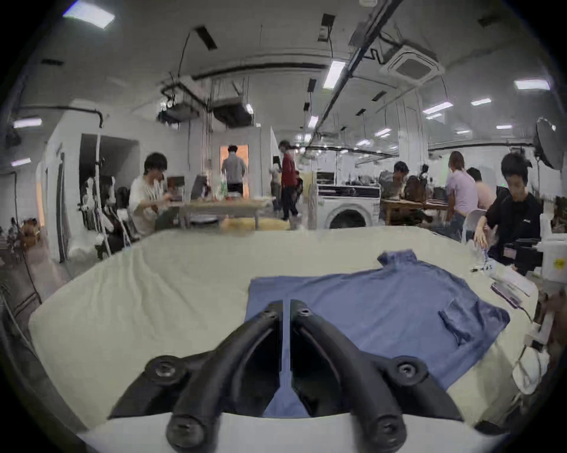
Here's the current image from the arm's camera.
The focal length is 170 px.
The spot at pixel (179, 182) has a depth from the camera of 4.6 m.
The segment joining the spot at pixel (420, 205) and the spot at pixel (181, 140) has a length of 6.7 m.
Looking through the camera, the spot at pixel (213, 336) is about 0.3 m away.
